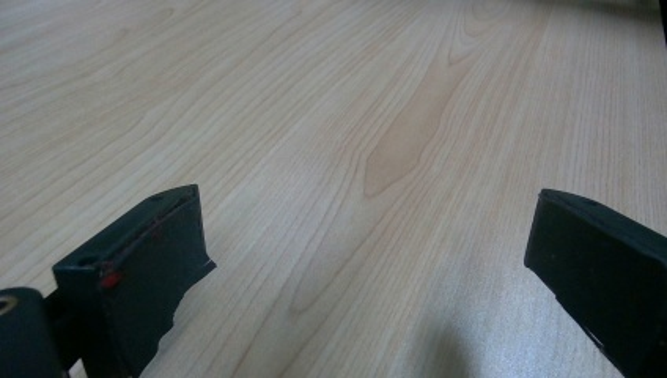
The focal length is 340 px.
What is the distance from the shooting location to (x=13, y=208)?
144 mm

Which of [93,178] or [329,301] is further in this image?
[93,178]

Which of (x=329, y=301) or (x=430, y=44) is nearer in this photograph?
(x=329, y=301)

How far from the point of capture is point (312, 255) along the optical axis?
0.132m

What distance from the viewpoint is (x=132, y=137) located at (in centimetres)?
17.4

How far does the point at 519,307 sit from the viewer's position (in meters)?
0.120

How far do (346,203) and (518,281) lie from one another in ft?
0.237

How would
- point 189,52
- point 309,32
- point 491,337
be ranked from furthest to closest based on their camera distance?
point 309,32 → point 189,52 → point 491,337

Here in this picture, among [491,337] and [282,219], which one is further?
[282,219]

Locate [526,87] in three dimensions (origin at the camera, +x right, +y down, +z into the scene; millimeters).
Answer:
(119, -63, 209)

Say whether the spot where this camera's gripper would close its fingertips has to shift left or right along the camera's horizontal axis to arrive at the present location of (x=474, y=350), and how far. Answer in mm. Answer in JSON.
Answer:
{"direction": "right", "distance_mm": 36}

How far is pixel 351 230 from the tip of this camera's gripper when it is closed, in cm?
2.8

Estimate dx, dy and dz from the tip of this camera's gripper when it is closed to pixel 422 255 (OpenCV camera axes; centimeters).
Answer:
(2.5, 1.8, 1.9)

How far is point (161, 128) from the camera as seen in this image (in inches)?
7.07

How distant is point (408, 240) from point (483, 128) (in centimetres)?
8.7

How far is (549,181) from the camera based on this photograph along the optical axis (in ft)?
0.521

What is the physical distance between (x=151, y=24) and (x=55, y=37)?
0.213 feet

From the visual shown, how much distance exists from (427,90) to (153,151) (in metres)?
0.155

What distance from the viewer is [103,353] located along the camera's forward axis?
60 millimetres

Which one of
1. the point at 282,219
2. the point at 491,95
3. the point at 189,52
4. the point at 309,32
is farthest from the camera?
the point at 309,32

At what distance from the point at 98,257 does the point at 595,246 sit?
9.4cm

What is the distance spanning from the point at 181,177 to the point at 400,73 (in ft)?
0.476

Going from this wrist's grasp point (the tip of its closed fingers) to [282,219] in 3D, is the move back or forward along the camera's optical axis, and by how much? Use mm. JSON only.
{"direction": "forward", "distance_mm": 29}

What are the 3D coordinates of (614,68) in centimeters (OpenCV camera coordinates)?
(18.7, -8.0, 22.5)

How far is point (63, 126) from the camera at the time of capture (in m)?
0.179

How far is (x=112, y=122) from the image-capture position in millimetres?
182

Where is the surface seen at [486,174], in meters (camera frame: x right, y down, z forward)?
(0.073, -0.007, 0.161)
